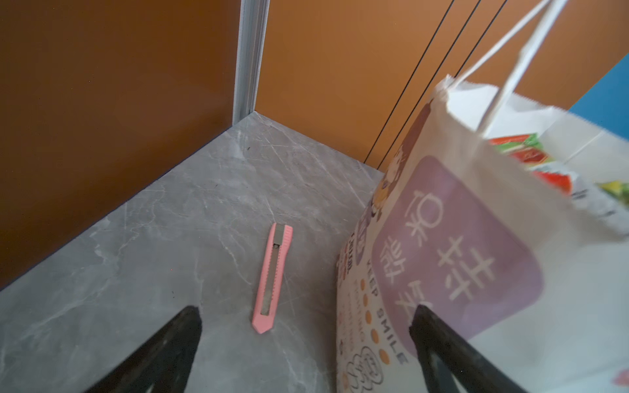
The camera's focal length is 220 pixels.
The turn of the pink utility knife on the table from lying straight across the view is 84 deg.
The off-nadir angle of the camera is 49 deg.
